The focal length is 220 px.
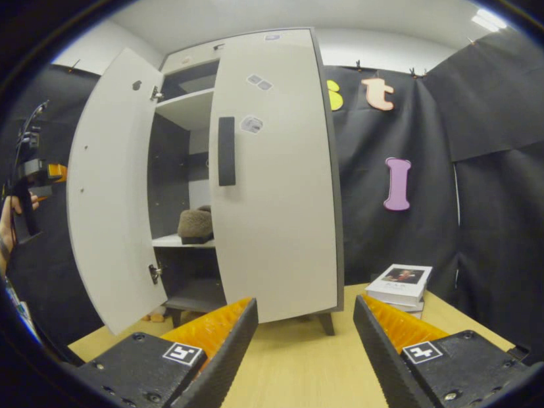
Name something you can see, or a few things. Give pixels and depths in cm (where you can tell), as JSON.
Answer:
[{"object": "brown fuzzy shoe", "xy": [195, 225], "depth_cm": 44.1}, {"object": "dark vertical handle", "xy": [226, 151], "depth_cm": 37.9}, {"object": "white shoe cabinet", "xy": [188, 60]}]

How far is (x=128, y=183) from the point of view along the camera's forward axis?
17.11 inches

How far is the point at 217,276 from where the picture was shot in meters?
0.69

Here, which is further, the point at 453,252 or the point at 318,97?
the point at 453,252

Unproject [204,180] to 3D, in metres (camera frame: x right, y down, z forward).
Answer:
(-0.263, -0.104, 0.780)

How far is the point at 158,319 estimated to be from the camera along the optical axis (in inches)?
20.71

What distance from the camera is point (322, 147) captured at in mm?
450

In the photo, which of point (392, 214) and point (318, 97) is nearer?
point (318, 97)

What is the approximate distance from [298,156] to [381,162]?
68.5cm

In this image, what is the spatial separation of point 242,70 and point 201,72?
0.920 ft

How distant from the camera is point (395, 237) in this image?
90.2cm

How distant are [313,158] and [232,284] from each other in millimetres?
351

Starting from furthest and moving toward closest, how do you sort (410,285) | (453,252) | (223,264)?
(453,252) → (410,285) → (223,264)

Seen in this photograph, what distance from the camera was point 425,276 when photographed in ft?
1.75

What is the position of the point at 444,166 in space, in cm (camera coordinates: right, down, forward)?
(88.6, -24.5, 81.0)

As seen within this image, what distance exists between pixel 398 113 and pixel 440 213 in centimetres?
65.4

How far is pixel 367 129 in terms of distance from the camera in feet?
2.99

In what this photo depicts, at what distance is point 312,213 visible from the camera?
44.4cm
